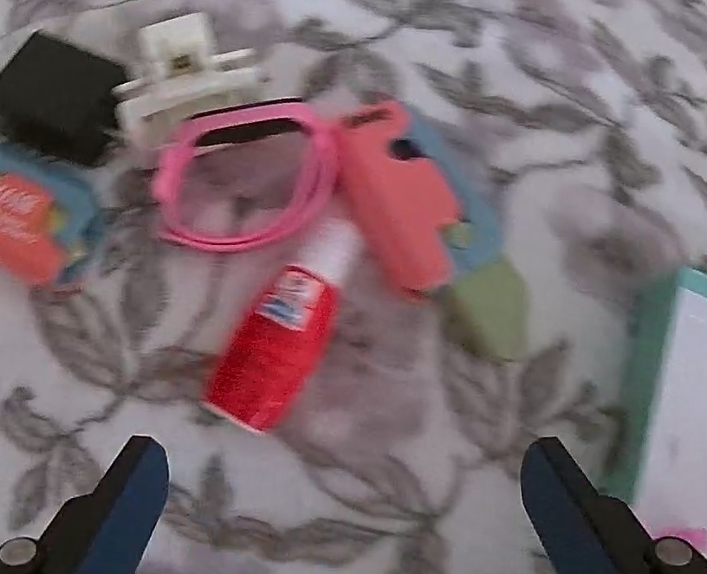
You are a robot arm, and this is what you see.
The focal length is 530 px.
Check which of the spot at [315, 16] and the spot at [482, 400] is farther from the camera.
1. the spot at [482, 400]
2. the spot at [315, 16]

2

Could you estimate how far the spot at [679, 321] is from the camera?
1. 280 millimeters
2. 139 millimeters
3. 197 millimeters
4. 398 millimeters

3

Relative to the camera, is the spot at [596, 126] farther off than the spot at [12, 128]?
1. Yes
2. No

1

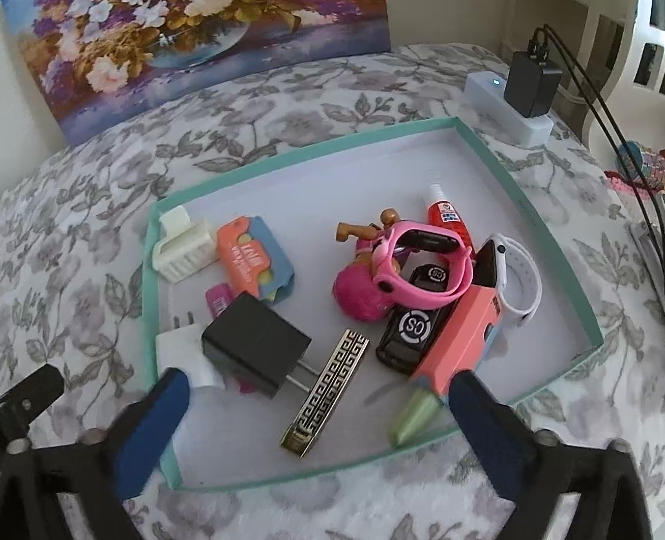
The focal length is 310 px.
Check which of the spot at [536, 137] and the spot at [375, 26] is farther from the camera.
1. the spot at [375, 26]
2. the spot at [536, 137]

1

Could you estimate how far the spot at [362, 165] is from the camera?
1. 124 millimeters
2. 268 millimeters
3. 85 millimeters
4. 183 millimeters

2

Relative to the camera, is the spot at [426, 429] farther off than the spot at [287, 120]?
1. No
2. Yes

1

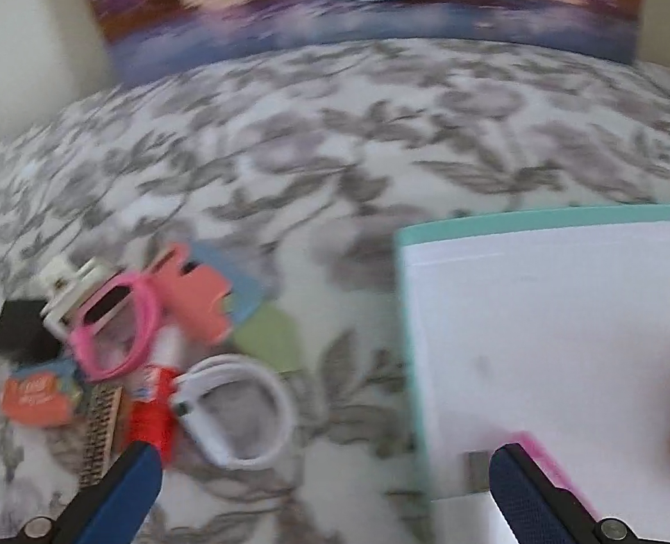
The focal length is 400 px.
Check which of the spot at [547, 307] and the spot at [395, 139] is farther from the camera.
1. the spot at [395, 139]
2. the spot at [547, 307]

1

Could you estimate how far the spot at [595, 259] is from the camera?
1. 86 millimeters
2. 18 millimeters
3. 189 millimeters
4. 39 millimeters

3

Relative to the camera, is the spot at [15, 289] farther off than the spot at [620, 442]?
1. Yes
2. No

1

